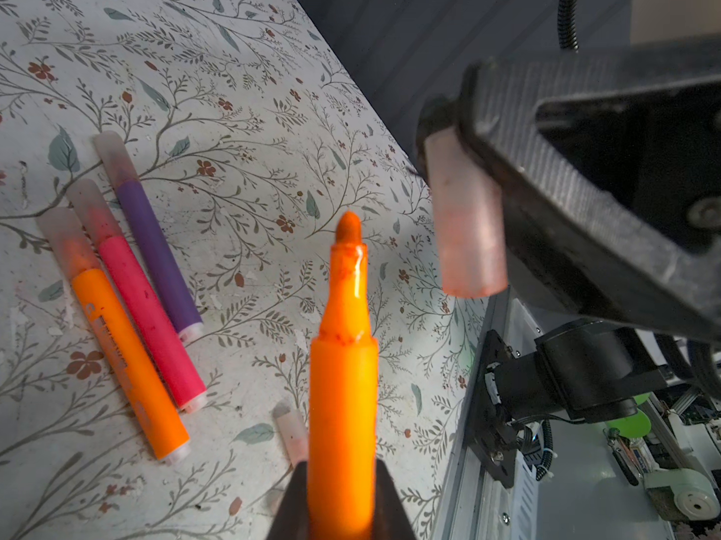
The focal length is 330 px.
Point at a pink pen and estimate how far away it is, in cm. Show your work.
Pixel: (170, 356)
Opposite edges: (78, 180), (198, 409)
Size in pixels = sqrt((198 - 78)^2 + (409 - 180)^2) = 259 px
Real size ≈ 13.5 cm
Depth = focal length * real size / size in pixels = 330 * 13.5 / 259 = 17.2 cm
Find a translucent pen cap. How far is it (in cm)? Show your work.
Pixel: (57, 221)
Opposite edges: (51, 209), (84, 271)
Size in pixels = sqrt((84 - 51)^2 + (271 - 209)^2) = 70 px
Real size ≈ 3.7 cm
Depth = focal length * real size / size in pixels = 330 * 3.7 / 70 = 17.4 cm
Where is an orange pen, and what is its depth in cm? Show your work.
Pixel: (342, 471)
Opposite edges: (309, 398), (377, 399)
Size in pixels = sqrt((377 - 309)^2 + (399 - 398)^2) = 68 px
Real size ≈ 1.4 cm
Depth = focal length * real size / size in pixels = 330 * 1.4 / 68 = 6.8 cm
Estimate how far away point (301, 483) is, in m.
0.076
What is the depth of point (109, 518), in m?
0.141
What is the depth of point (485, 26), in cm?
51.0
